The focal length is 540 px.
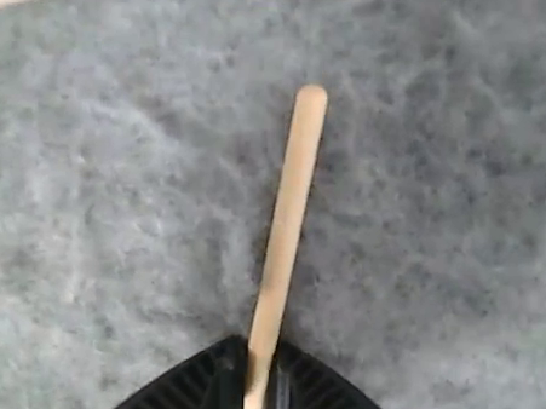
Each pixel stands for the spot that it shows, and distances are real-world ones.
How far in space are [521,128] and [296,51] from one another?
4.2cm

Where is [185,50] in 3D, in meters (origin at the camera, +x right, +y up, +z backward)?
(-0.015, 0.026, -0.095)

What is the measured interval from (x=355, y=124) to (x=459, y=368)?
58 mm

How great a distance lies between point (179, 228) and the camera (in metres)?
0.106

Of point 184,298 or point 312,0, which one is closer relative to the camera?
point 312,0

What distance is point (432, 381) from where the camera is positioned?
117 mm

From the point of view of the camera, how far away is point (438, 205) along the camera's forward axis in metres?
0.102

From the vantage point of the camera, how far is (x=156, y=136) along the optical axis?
0.328 feet

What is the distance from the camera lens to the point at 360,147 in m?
0.099

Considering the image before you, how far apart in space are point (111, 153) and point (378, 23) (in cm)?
5.2

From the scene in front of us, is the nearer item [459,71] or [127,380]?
[459,71]

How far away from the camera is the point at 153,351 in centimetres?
11.6

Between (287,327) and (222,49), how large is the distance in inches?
2.22

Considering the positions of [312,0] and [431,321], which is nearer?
[312,0]

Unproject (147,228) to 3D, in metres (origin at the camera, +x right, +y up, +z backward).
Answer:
(-0.024, -0.005, -0.106)

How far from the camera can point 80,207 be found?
10.6 centimetres

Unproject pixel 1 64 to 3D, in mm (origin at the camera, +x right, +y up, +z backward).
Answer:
(-47, 24, -98)

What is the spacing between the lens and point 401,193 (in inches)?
3.99

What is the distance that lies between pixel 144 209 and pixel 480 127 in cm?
6.3

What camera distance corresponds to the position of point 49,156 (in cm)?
10.3

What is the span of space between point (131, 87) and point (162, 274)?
37 mm
